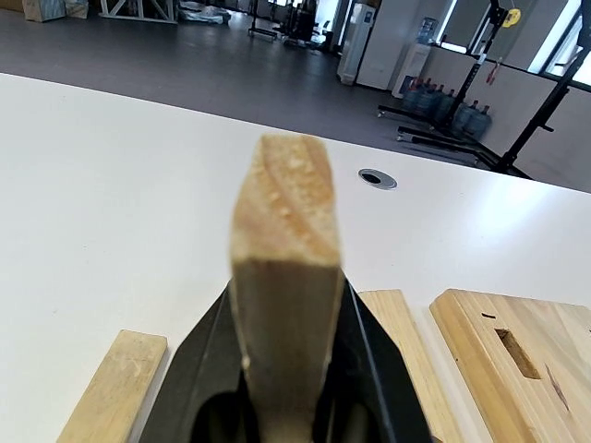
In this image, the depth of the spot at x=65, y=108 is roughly 31.2 cm.
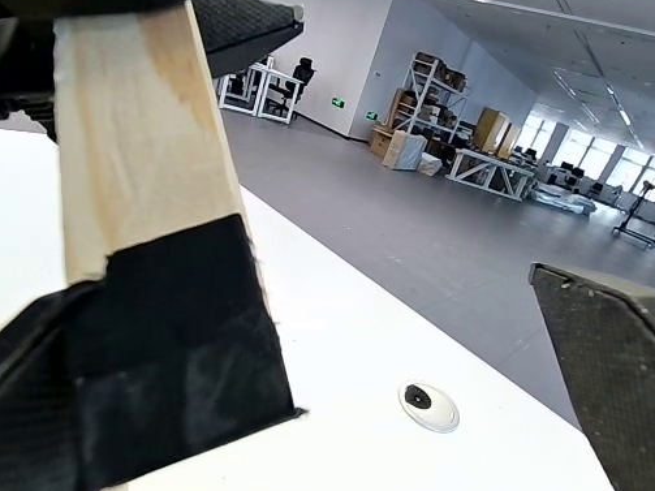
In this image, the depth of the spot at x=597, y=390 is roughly 6.9 cm.
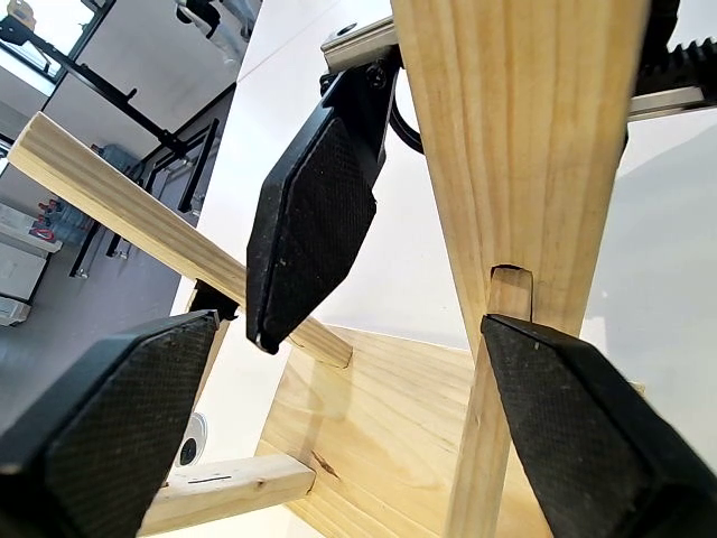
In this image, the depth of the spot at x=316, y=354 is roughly 26.3 cm.
